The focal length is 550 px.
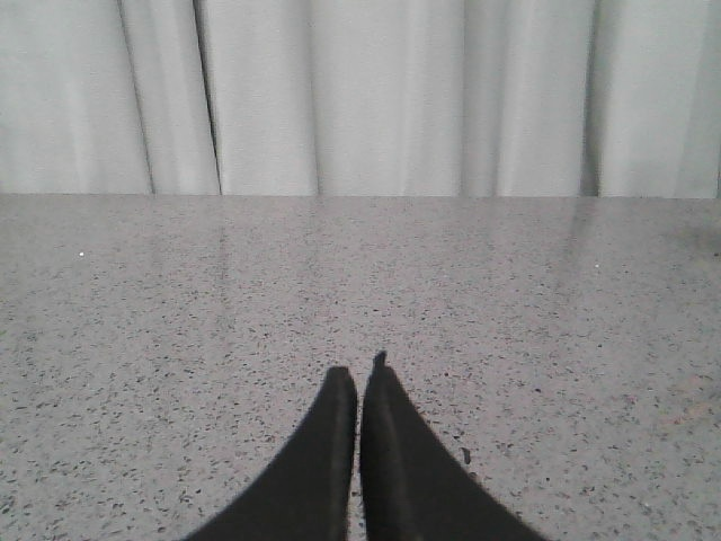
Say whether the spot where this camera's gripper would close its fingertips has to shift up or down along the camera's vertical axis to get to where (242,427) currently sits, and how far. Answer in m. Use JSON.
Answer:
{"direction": "down", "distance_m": 0.048}

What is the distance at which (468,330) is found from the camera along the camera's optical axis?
0.336 metres

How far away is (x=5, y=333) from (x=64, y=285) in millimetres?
64

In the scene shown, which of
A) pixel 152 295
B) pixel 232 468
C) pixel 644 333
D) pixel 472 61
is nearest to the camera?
pixel 232 468

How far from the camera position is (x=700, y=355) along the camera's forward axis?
31.2cm

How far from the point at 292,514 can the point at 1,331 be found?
33.8cm

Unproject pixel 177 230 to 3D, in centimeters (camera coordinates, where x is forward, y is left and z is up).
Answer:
(49.9, 16.5, 1.6)

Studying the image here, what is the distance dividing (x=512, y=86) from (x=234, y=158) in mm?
301

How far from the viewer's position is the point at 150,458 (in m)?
0.235

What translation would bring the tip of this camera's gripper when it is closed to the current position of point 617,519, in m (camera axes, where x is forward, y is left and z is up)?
(0.091, -0.095, -0.067)

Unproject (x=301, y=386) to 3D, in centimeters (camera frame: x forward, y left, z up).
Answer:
(28.2, 3.0, -7.0)

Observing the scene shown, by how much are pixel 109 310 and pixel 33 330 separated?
1.69 inches

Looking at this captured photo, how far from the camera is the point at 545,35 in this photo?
55.4 centimetres

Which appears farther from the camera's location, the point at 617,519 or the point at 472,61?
the point at 472,61

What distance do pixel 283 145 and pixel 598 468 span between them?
0.451 m

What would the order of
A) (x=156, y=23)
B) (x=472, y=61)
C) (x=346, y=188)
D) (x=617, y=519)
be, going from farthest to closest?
(x=346, y=188) → (x=472, y=61) → (x=156, y=23) → (x=617, y=519)

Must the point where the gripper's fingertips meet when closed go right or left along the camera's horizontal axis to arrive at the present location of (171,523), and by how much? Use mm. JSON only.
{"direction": "left", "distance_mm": 69}

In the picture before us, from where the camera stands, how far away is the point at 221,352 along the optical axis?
31.1 cm

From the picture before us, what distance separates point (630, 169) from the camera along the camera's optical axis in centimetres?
61.1

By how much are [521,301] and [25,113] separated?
1.764 feet

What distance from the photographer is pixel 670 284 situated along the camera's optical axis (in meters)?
0.400

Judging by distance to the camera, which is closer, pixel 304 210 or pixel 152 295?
pixel 152 295

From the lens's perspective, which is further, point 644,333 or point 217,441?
point 644,333

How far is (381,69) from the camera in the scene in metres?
0.591

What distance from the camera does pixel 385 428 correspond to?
0.284 feet

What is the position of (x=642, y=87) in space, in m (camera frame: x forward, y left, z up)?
(0.579, -0.291, 0.166)

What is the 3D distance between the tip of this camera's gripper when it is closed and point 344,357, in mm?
192
